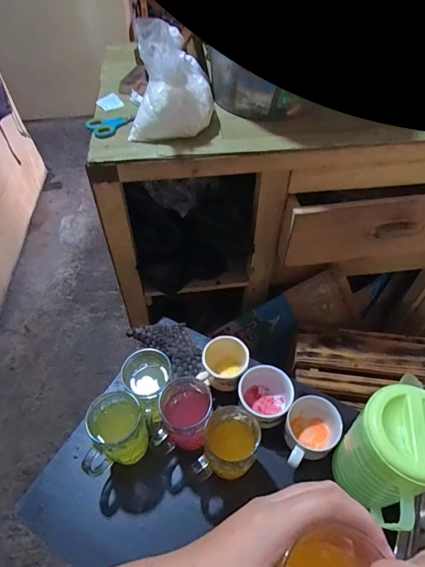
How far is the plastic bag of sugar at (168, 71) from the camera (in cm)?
59.7
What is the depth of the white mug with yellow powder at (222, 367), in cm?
64.2
